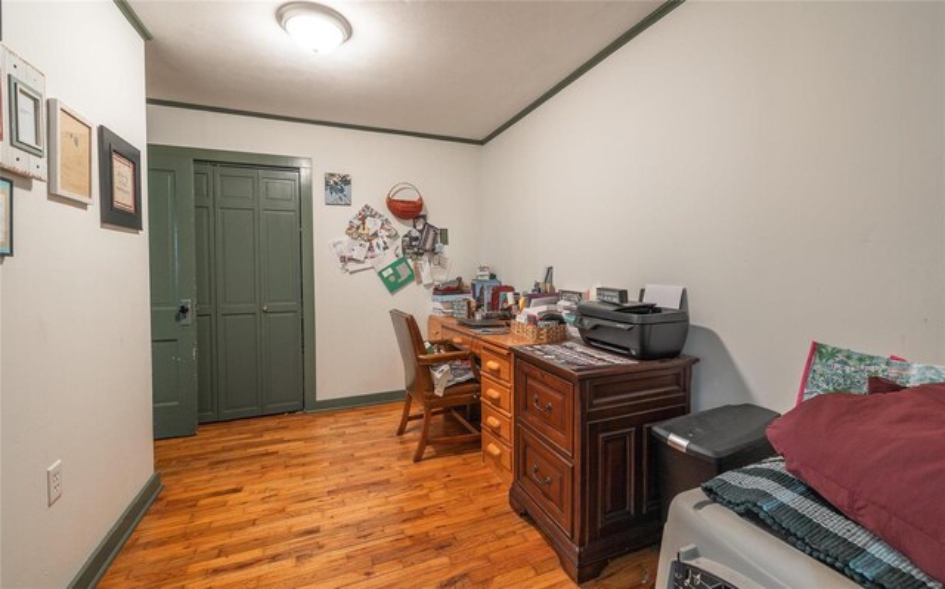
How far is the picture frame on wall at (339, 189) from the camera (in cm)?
340.4
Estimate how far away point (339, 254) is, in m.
3.436
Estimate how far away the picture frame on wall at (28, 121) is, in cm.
120.2
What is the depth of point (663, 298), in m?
1.924
